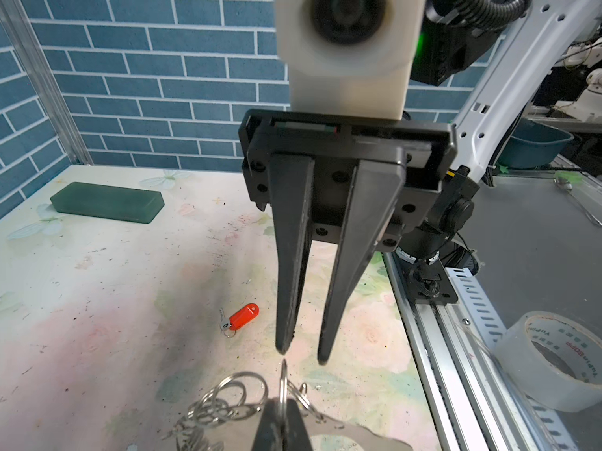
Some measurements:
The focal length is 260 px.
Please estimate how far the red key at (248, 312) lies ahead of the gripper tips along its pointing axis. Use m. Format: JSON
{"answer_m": 0.232}
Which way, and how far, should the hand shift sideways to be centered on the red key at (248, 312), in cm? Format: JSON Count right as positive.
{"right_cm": -3.8}
